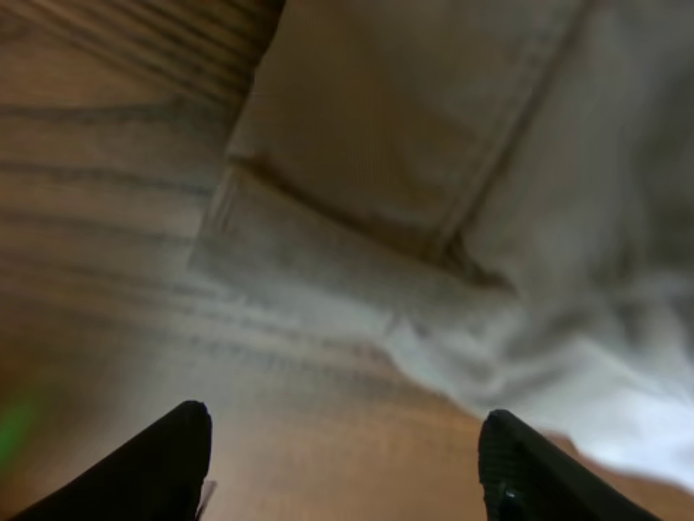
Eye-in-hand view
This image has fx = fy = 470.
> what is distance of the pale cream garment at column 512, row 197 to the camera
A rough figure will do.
0.10m
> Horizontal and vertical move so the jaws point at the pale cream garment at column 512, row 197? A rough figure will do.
0.04m right, 0.04m up
